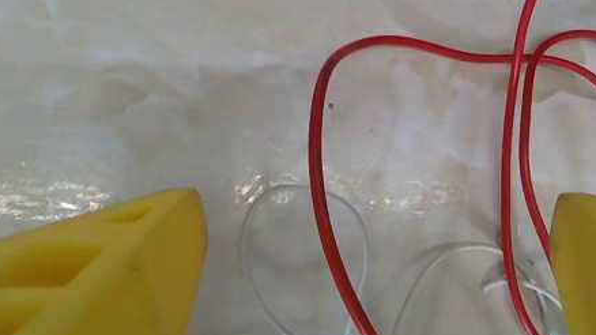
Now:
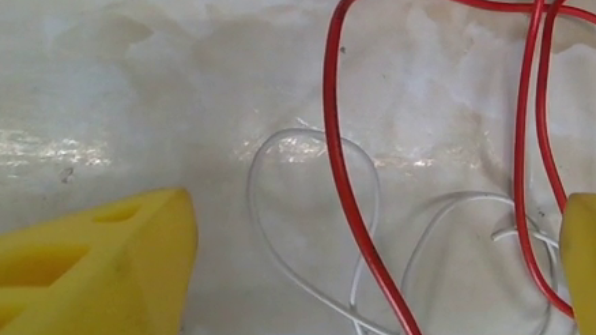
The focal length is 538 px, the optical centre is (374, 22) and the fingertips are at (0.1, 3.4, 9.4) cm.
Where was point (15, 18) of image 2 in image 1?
[16, 85]
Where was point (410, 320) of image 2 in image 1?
out of view
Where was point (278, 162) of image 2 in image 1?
[269, 218]
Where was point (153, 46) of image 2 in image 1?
[148, 108]
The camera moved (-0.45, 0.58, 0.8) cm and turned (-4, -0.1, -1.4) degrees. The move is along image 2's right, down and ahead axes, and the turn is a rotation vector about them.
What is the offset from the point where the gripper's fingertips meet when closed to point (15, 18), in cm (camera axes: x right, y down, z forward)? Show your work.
In image 1: (16, 85)
Lens distortion: small
With the camera's turn undone = (16, 85) rotated by (4, 0.1, 1.4) degrees = (18, 38)
Disparity in y = 38 − 18 = 20 px
Pixels from centre = 38 − 22 = 16 px
Depth = (focal length × move down − pixels from centre × move ahead) / disparity = (538 × 0.58 − 16 × 0.8) / 20 = (312.04 − 12.8) / 20 = 299.24 / 20 = 15.0 cm
Right of the camera ≈ -10.2 cm
Down from the camera ≈ -0.1 cm
From the fingertips = (right, down, depth) − fingertips = (-10.2, -0.1, 15.0) − (0.1, 3.4, 9.4) = (-10.3, -3.5, 5.6) cm
Between the fingers? no
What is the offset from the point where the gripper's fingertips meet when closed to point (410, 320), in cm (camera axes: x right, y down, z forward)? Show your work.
In image 1: out of view, so can't triangulate
Estimated depth ≈ 14.8 cm
Right of the camera = (x − centre x) × depth / focal length = (410 − 374) × 14.8 / 538 = 1.0 cm
Down from the camera = (y − centre y) × depth / focal length = (320 − 22) × 14.8 / 538 = 8.2 cm
From the fingertips = (right, down, depth) − fingertips = (1.0, 8.2, 14.8) − (0.1, 3.4, 9.4) = (0.9, 4.8, 5.4) cm
Between the fingers? no
